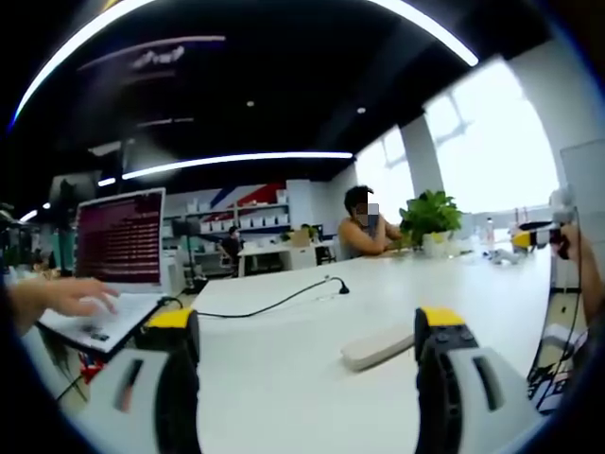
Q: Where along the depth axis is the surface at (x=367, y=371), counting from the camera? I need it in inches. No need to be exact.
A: Approximately 9 in
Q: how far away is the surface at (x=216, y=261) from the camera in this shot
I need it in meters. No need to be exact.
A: Approximately 4.48 m
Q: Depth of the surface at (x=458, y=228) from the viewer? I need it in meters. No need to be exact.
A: Approximately 0.90 m
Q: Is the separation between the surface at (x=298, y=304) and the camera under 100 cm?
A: Yes
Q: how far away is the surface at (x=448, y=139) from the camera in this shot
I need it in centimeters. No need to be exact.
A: Approximately 204 cm
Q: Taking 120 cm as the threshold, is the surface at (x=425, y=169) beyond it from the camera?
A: Yes
